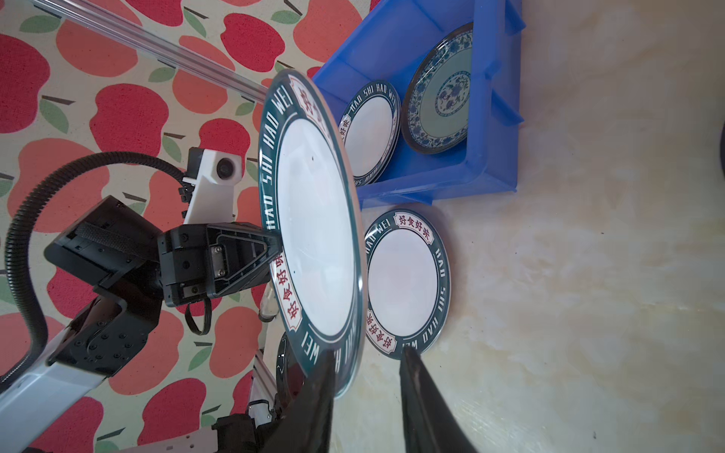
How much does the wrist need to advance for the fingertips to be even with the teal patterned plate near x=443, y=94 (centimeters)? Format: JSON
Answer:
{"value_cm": 29.9}
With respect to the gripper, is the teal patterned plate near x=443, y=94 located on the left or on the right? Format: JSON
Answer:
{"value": "right"}
